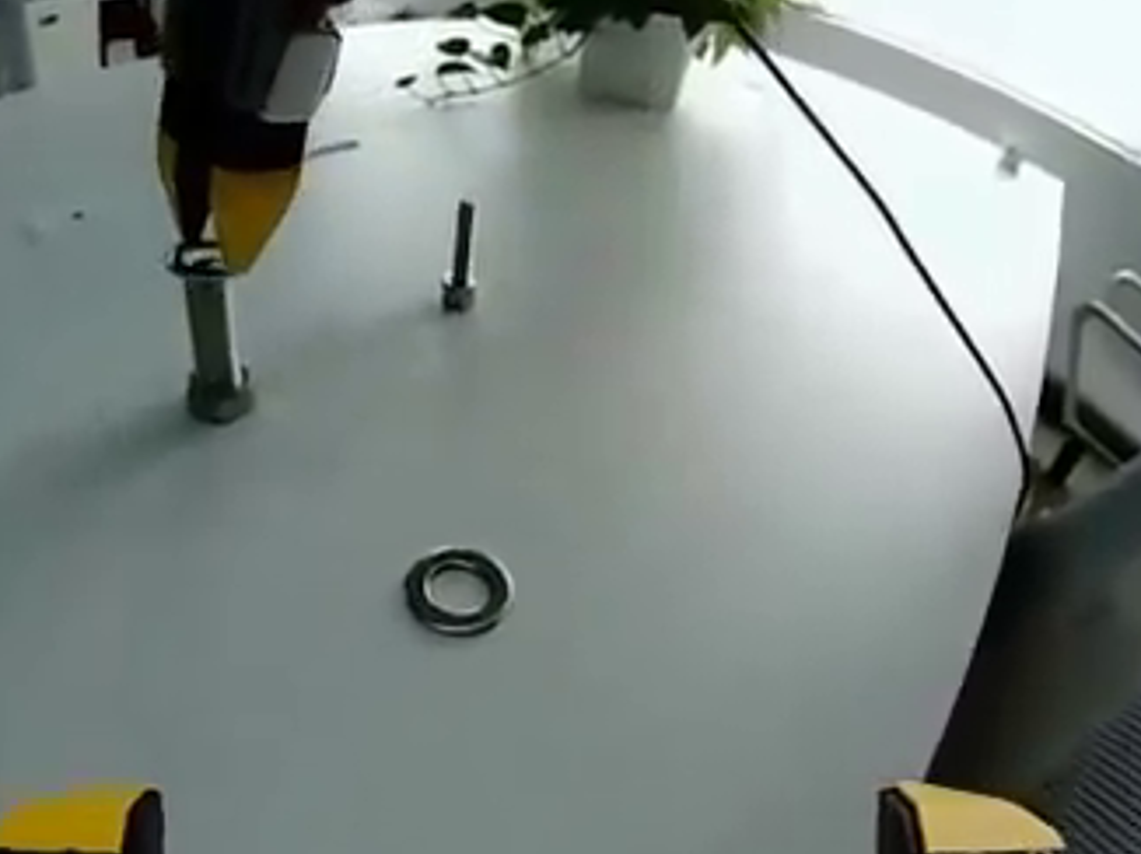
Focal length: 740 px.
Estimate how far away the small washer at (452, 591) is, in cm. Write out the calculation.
True size ≈ 3.6 cm
Edges: (404, 591), (512, 591)
Size in the image = 512 − 404 = 108 px
Depth = focal length × true size ÷ size in the image = 740 × 3.6 ÷ 108 = 24.7 cm
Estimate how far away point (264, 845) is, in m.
0.174
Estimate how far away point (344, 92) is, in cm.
74.5
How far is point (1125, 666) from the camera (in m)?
0.196
